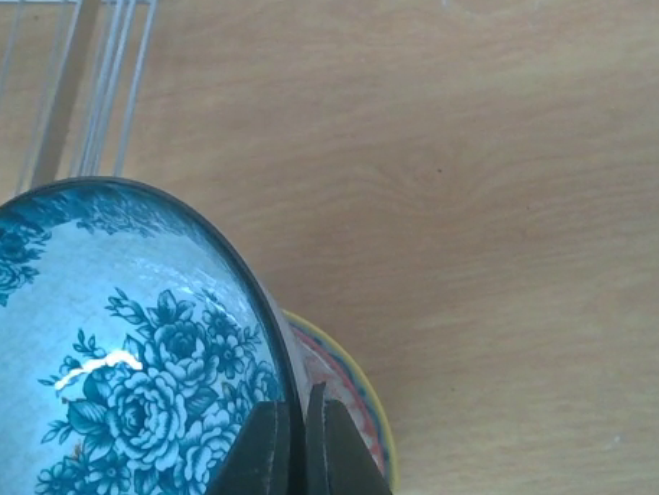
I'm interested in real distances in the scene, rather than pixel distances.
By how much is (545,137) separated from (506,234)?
5.9cm

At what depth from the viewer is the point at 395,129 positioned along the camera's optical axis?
0.319 meters

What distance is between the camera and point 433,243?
30.2cm

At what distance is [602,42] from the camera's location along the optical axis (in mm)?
321

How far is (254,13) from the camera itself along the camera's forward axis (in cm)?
34.4

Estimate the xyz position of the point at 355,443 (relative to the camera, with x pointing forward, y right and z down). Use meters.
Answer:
(0.076, 0.003, 0.026)

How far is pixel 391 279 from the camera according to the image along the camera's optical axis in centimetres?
30.0

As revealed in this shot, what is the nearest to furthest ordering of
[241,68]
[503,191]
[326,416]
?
[326,416]
[503,191]
[241,68]

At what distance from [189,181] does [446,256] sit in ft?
0.489

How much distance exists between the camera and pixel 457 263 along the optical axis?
299mm

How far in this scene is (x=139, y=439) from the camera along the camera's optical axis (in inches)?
6.03

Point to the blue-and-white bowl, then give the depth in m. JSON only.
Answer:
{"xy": [81, 396], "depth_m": 0.154}

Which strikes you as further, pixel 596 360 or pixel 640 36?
pixel 640 36

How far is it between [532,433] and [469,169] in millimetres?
136

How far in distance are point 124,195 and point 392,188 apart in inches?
8.09

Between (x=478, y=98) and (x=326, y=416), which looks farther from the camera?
(x=478, y=98)

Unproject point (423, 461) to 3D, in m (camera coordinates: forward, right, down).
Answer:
(0.279, 0.045, 0.103)

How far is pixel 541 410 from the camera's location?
28.0cm
